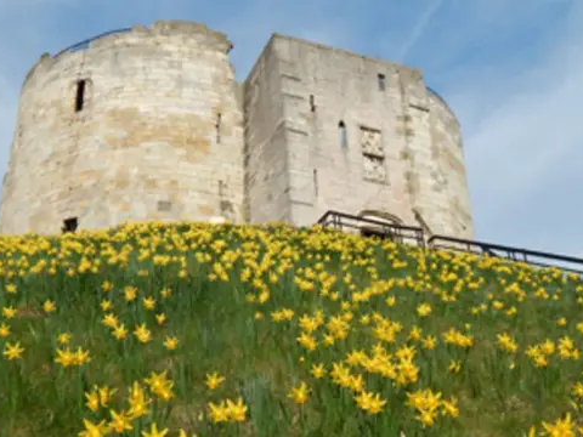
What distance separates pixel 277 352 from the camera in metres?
4.86

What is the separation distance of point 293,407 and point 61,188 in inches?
785

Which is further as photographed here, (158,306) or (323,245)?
(323,245)

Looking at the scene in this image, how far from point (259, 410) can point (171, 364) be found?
3.98 ft

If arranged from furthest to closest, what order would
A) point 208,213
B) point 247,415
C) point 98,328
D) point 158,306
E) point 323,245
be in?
point 208,213
point 323,245
point 158,306
point 98,328
point 247,415

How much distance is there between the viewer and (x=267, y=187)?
21.1 m

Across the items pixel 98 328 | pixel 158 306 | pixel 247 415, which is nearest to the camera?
pixel 247 415

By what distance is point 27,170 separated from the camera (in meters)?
23.2

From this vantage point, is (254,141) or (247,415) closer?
(247,415)

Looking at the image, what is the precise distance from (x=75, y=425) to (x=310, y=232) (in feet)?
38.7

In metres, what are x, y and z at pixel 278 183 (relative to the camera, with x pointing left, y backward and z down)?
(0.44, -20.40, -1.18)

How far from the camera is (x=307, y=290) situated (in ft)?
24.1

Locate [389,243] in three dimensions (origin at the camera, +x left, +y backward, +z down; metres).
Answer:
(-2.14, -13.28, 0.55)

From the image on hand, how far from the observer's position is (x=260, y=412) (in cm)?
356

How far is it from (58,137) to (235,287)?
18233mm

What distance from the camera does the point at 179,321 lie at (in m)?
5.62

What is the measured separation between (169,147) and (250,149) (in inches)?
123

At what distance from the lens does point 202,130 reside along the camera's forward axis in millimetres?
22677

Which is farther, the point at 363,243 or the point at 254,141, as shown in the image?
the point at 254,141

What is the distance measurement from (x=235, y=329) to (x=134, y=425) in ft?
7.61

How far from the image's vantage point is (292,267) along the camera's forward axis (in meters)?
8.29

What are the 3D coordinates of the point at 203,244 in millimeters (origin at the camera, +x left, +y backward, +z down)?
(1661, -11177, 492)

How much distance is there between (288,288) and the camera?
7015mm
